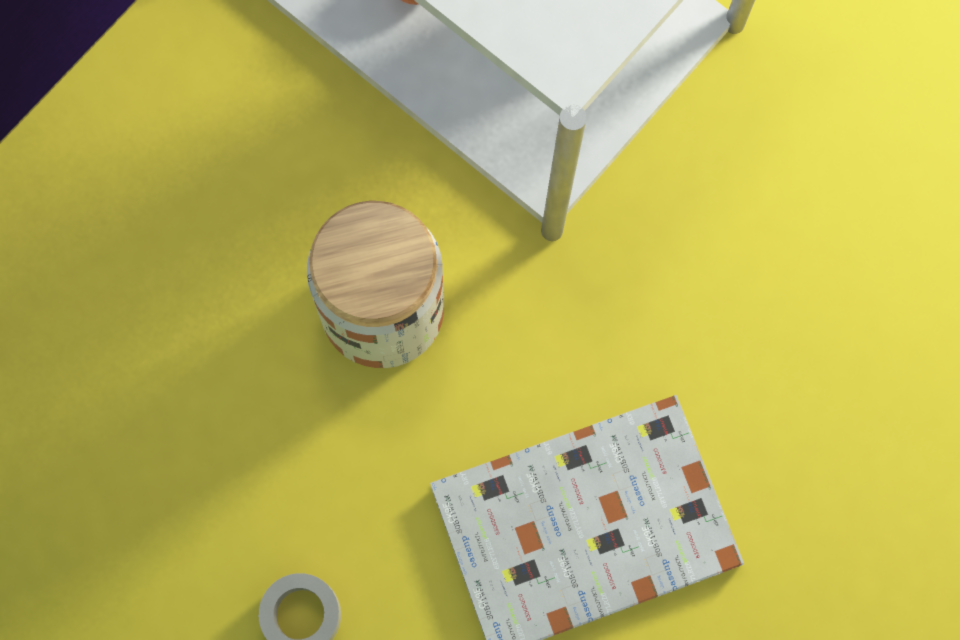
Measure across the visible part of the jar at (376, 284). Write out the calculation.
Physical size ≈ 8.1 cm
Endpoints: (308, 284), (442, 284)
Size in pixels = 442 - 308 = 134 px
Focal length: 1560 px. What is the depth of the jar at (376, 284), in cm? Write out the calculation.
Distance from the camera = focal length · physical size / size in pixels = 1560 · 8.1 / 134 = 94.3 cm
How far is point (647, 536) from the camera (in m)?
0.99
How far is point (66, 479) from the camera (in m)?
1.01
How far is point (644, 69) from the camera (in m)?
1.07
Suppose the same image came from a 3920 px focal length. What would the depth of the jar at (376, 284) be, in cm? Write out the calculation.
Distance from the camera = focal length · physical size / size in pixels = 3920 · 8.1 / 134 = 237.0 cm
